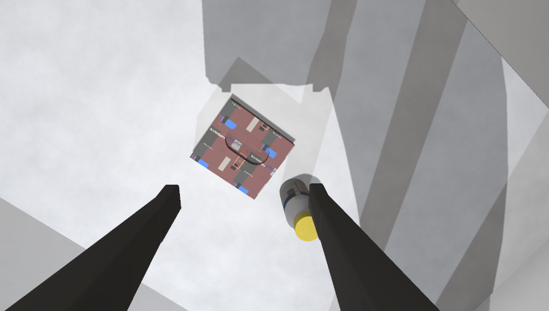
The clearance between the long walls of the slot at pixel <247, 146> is 3.4 centimeters.
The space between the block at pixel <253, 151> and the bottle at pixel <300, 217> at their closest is 2.6 centimeters.
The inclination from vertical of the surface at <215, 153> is 90°.
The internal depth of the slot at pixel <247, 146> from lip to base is 0.9 centimeters.
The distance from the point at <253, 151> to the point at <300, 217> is 12.1 centimeters.
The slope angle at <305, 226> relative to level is 0°.
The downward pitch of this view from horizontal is 76°.
